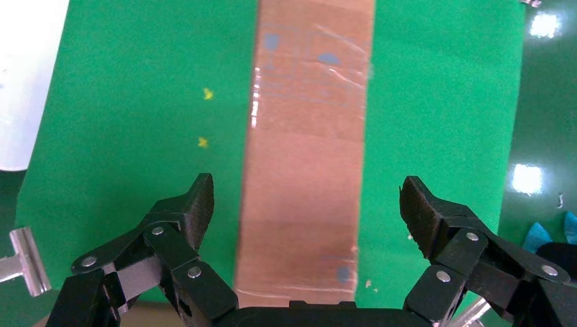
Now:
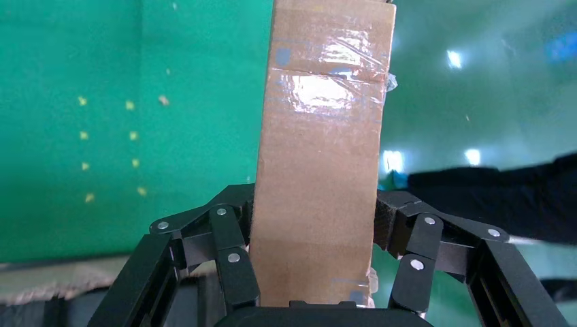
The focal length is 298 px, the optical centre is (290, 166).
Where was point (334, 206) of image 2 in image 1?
moved
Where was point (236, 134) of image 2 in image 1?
[395, 165]
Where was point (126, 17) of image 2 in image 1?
out of view
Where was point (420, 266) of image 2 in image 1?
on the gripper
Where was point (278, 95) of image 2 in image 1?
moved
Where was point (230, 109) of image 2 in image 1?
[392, 125]
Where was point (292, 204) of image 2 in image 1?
moved
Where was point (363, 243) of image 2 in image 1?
moved
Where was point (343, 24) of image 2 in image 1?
moved
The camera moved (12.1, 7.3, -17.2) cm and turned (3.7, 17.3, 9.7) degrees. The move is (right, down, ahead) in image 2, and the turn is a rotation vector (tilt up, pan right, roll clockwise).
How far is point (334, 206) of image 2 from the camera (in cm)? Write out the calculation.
Same point in image 1: it moved, so can't triangulate
Depth: about 12.5 cm
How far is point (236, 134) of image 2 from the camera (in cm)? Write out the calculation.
Same point in image 1: (395, 165)
Lens distortion: small
Without the rotation = (395, 165) rotated by (-3.7, -17.3, -9.7) degrees = (301, 175)
Disparity in x = 301 - 236 = 65 px
Pixels from centre = 301 - 290 = 11 px
Depth = (focal length * move right - pixels from centre * move ahead) / disparity = (298 * 12.1 - 11 * (-17.2)) / 65 = (3605.8 - (-189.2)) / 65 = 3795 / 65 = 58.4 cm
